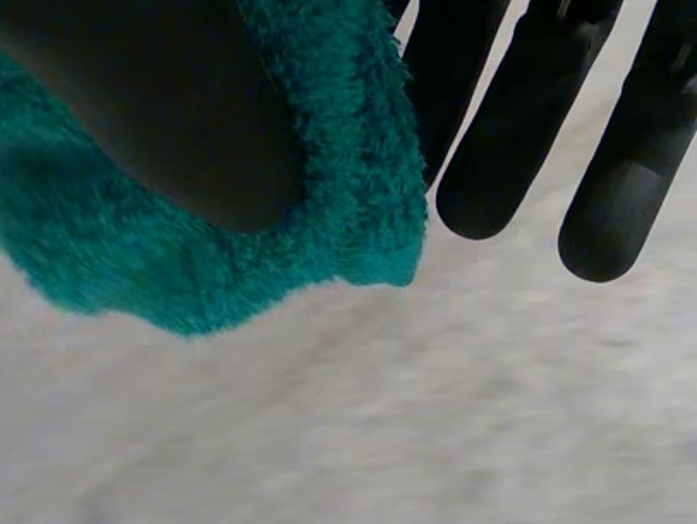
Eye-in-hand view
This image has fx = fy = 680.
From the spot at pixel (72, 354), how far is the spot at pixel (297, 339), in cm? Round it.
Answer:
I'd say 22 centimeters.
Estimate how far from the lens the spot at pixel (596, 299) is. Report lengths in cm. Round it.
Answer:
60 centimeters or so.
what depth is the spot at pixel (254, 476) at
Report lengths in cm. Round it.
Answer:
60 centimeters from the camera.
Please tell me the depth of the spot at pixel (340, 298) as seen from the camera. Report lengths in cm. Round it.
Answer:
Maybe 64 centimeters.
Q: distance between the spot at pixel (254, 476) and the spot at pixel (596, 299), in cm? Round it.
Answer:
Just about 34 centimeters.
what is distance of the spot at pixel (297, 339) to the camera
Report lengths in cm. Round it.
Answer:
It's 63 centimeters away.
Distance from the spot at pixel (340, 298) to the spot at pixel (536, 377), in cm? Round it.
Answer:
Somewhere around 19 centimeters.
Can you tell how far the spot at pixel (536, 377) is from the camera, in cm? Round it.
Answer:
59 centimeters.
